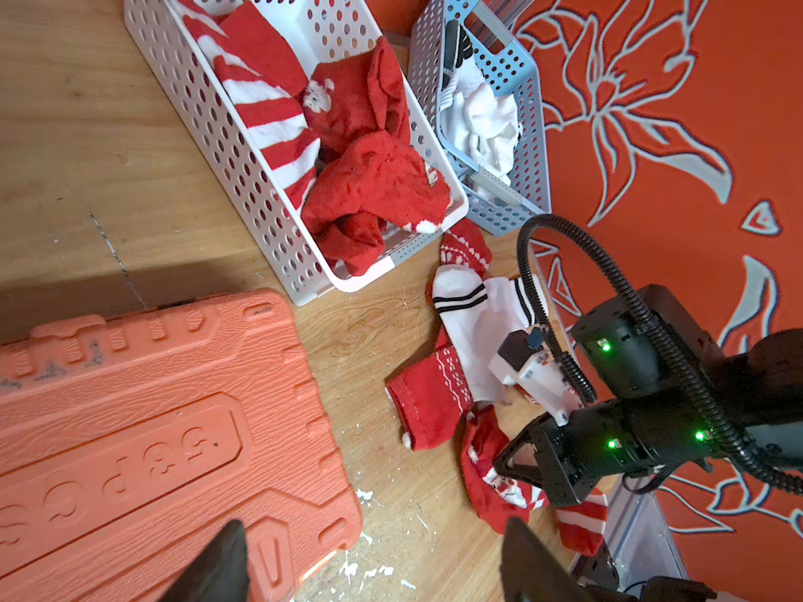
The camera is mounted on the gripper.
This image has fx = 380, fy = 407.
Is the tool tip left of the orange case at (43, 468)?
No.

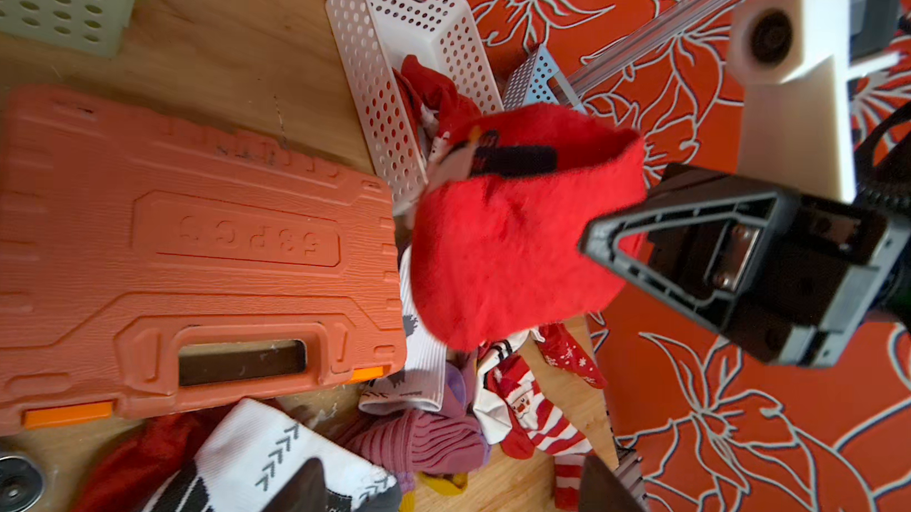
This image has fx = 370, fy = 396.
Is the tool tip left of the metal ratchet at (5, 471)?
No.

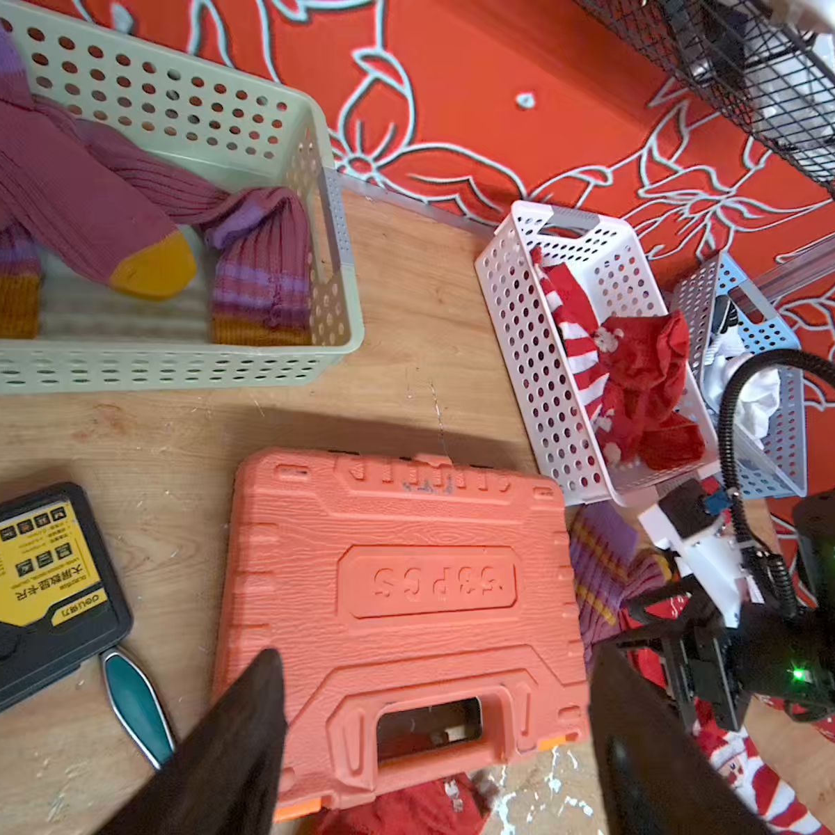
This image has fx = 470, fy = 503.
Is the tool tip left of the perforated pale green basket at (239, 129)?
No.

